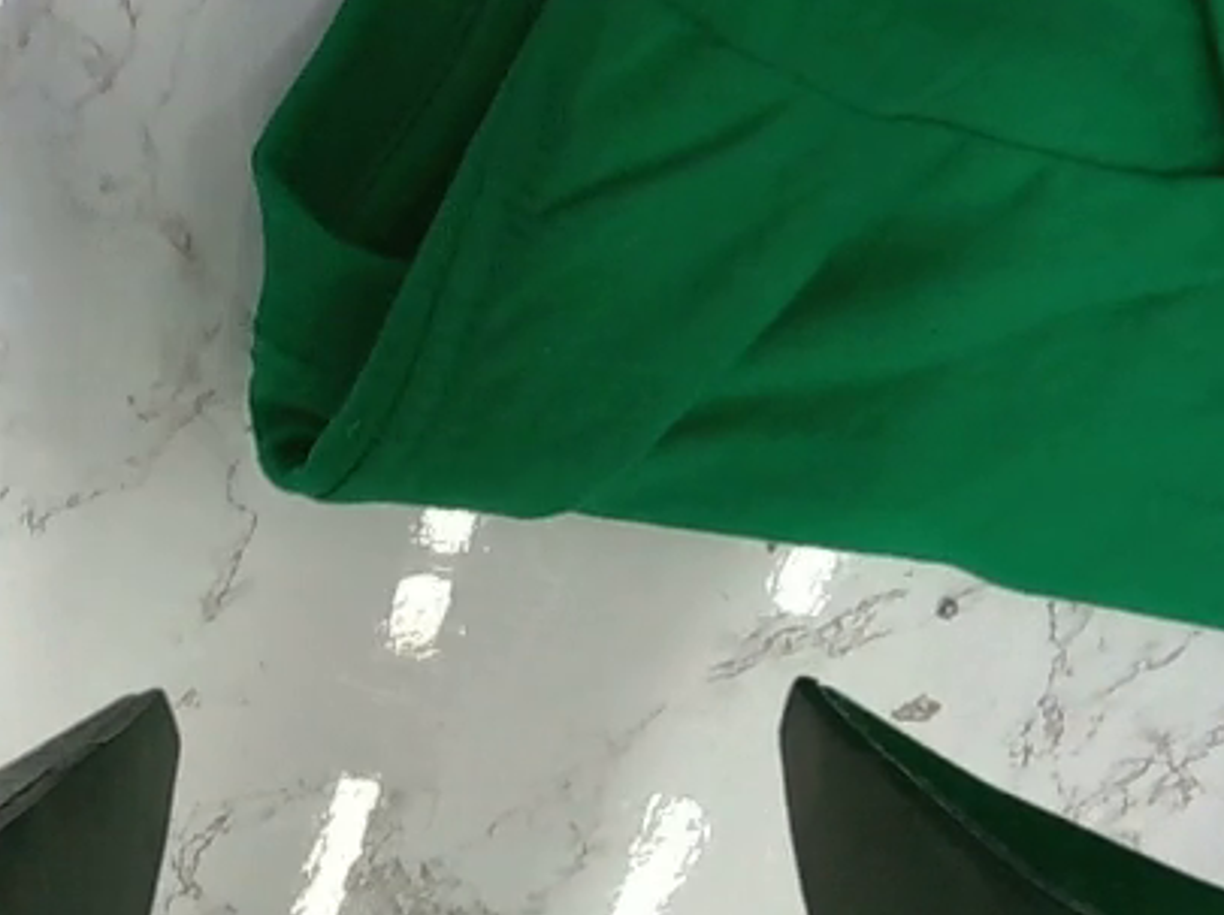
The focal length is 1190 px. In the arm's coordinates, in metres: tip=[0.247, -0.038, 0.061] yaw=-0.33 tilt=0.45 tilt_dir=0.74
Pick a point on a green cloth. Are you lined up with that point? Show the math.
Green cloth: pixel (956, 203)
Going straight down, the gripper lands at: (400, 530)
Offset right in the picture ~ 0.085 m
Offset up in the picture ~ 0.050 m
Picture right, in the arm's axes = (cos(yaw), sin(yaw)) = (cos(-0.33), sin(-0.33)) = (0.946, -0.324)
Picture up, in the arm's axes = (-sin(yaw), cos(yaw)) = (0.324, 0.946)
Move = offset right * picture right + offset up * picture up = 0.085 * (0.946, -0.324) + 0.050 * (0.324, 0.946) = (0.097, 0.020) m
New position = tip + move = (0.247, -0.038) + (0.097, 0.020) = (0.344, -0.018) m
Length of the move = sqrt(0.097**2 + 0.020**2) = 0.099 m
Lined up (within 0.02 m)? 0.099 >= 0.02, so no
